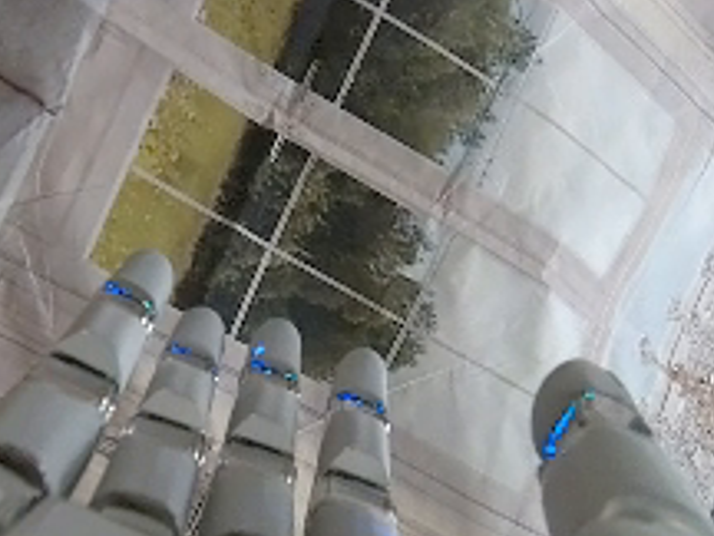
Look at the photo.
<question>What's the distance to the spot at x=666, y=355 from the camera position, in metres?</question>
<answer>0.753 m.</answer>
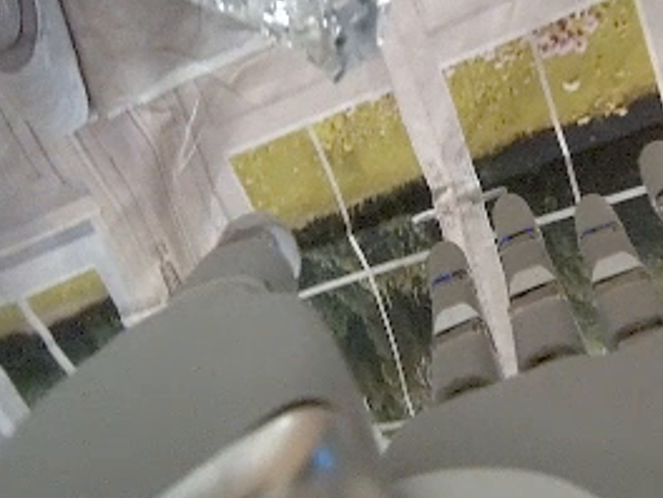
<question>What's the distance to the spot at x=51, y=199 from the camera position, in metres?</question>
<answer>0.594 m.</answer>
